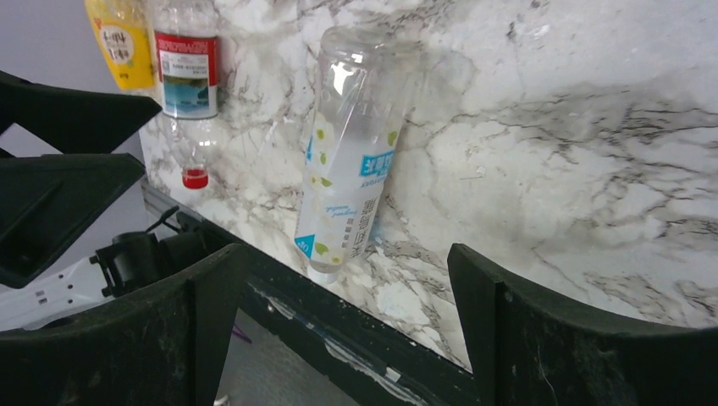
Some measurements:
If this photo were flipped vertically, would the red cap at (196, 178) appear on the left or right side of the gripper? left
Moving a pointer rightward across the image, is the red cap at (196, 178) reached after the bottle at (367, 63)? no
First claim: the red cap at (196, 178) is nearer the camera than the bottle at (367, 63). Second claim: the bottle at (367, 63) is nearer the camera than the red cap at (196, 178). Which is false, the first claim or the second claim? the first claim
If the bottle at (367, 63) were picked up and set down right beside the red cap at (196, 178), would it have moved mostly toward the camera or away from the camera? away from the camera
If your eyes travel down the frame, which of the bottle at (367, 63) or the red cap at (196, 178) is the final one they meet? the red cap
